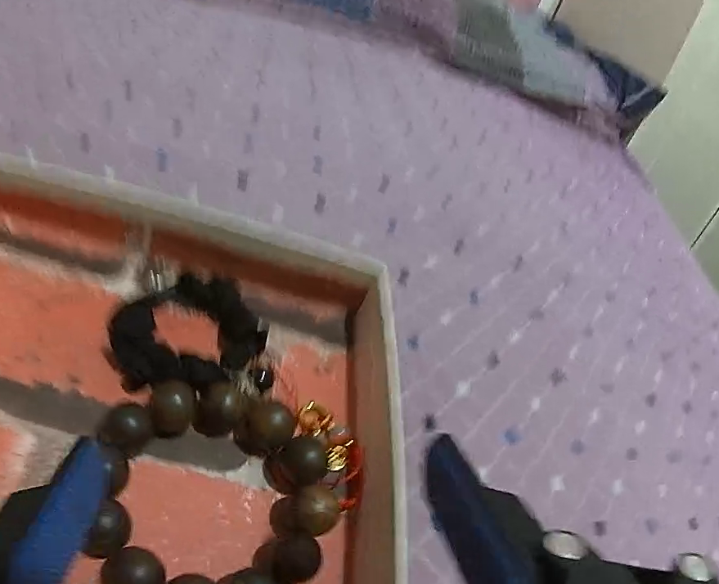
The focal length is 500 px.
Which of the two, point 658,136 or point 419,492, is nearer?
point 419,492

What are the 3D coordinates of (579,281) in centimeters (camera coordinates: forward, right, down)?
(41.6, 19.5, -1.0)

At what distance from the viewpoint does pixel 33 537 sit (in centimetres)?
6.4

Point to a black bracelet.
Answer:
[186,332]

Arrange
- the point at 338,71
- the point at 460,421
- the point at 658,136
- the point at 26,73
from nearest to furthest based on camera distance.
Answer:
1. the point at 460,421
2. the point at 26,73
3. the point at 338,71
4. the point at 658,136

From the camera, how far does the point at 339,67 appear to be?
0.590 m

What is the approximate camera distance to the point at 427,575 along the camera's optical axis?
18.0 cm

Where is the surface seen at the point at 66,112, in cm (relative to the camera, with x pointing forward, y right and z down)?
(30.1, -20.3, -13.3)

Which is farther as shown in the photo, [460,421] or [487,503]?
[460,421]

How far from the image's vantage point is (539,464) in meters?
0.246

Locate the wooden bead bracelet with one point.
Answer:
[214,503]

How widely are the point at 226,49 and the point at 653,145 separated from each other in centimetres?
95.6

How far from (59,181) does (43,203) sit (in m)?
0.016

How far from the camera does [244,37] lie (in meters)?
0.568

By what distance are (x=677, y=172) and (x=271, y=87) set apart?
3.425 feet

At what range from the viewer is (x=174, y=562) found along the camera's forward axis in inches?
5.68

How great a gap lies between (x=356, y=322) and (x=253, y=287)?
5.5 centimetres

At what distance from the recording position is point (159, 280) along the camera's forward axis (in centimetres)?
22.8

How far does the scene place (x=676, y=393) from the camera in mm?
363
